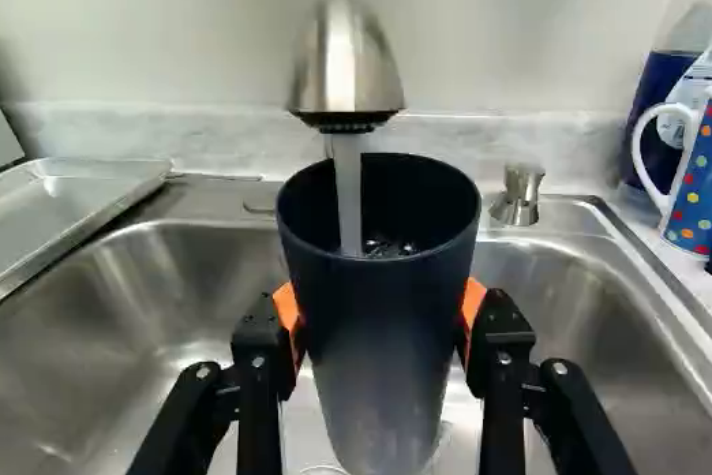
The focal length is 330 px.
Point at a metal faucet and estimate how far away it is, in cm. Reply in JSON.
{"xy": [345, 63], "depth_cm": 12.5}
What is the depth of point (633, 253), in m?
0.307
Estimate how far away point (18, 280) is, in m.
0.272
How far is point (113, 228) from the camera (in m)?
0.359
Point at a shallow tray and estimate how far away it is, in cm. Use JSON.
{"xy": [30, 234], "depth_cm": 36.2}
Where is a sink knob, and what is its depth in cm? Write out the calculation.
Position in the image: (518, 194)
Edges: (512, 225), (520, 163)
Span in pixels = √((520 - 512)² + (225 - 163)²) = 63 px
Physical span ≈ 6.6 cm
Depth = focal length · physical span / span in pixels = 330 · 6.6 / 63 = 34.6 cm
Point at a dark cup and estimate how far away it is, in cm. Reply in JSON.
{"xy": [388, 343], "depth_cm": 10.1}
